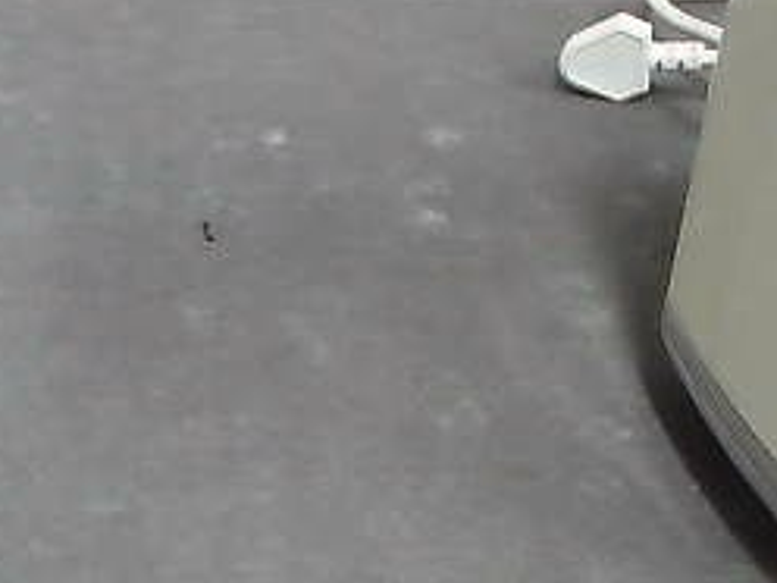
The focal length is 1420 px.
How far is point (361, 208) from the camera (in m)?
0.50
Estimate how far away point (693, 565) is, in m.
0.34
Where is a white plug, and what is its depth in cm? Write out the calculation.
Pixel: (615, 57)
Edge pixels: (619, 17), (649, 90)
Apparent size = √((649 − 619)² + (90 − 17)²) = 79 px
Real size ≈ 3.2 cm
Depth = focal length × real size ÷ apparent size = 1420 × 3.2 ÷ 79 = 57.5 cm
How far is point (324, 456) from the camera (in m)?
0.37
